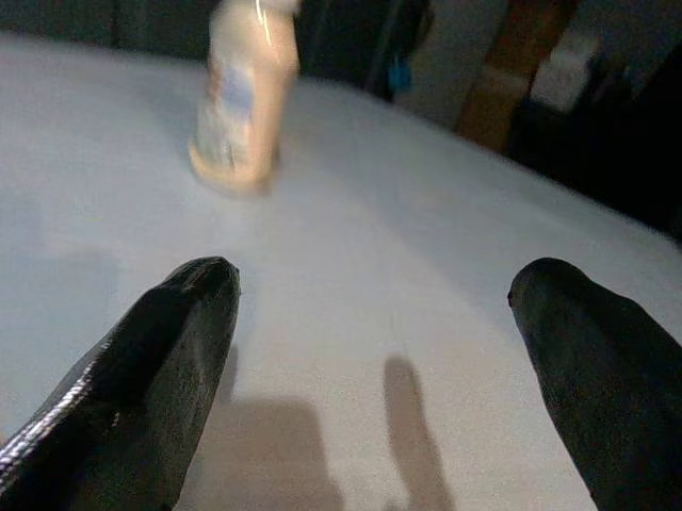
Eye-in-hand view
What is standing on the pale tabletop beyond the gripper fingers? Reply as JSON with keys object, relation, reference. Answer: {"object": "bottle", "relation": "on", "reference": "tabletop"}
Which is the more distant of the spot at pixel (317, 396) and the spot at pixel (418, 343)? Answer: The spot at pixel (418, 343).
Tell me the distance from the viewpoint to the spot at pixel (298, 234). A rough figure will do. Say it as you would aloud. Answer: Twenty-six centimetres.
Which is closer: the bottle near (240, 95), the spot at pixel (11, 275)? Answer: The spot at pixel (11, 275).
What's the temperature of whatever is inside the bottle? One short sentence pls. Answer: I can't tell its temperature from a photo.
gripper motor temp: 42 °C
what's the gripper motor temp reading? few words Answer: 42 °C
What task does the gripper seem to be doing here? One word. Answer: Reaching
